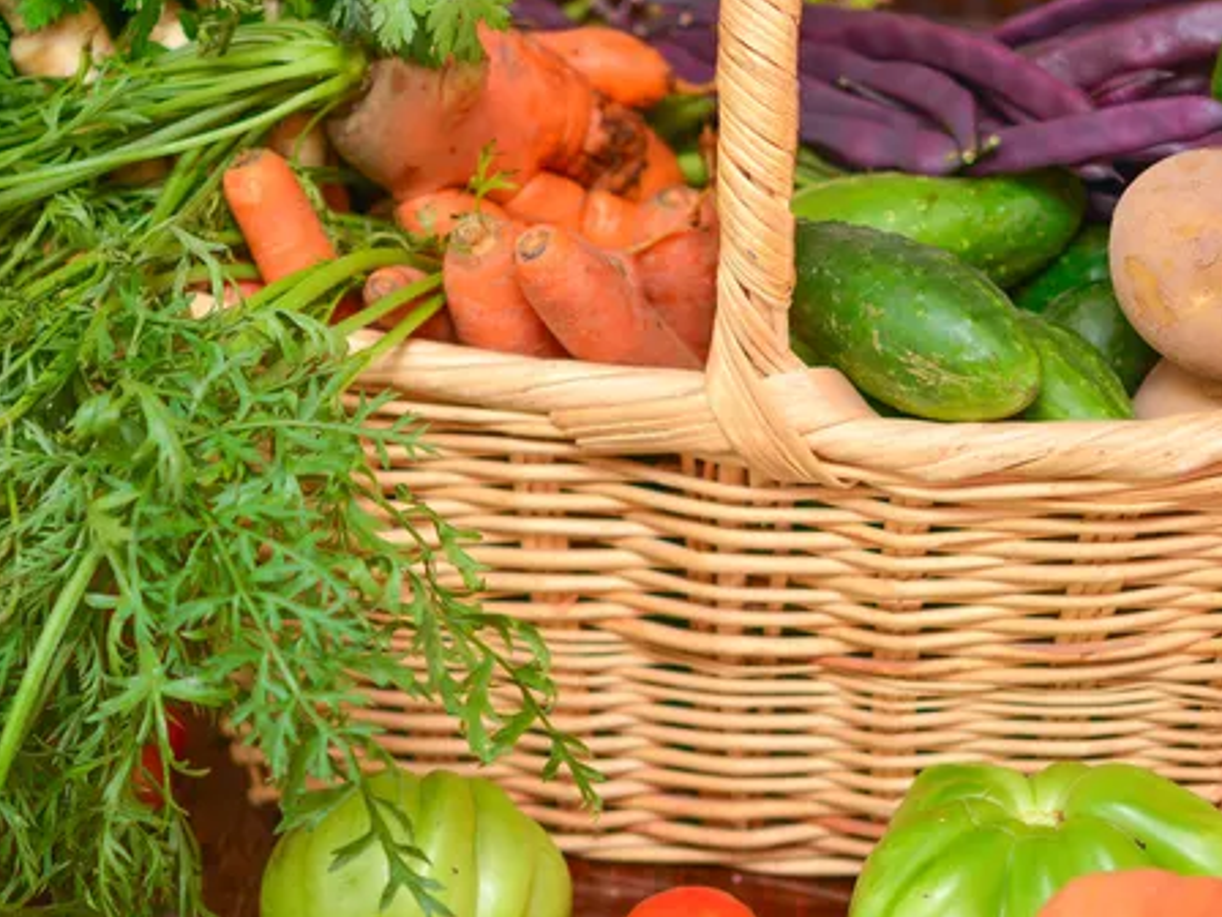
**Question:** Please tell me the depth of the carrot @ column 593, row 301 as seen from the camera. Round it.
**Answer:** 0.98 m.

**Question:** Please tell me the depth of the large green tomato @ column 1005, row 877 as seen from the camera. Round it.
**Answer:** 0.88 m.

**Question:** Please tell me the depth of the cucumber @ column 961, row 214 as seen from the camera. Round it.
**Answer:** 1.07 m.

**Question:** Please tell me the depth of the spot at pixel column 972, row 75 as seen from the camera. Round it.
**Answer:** 1.13 m.

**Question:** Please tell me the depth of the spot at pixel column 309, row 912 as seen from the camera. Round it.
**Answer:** 0.91 m.

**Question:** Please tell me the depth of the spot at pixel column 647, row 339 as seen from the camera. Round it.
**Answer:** 1.00 m.

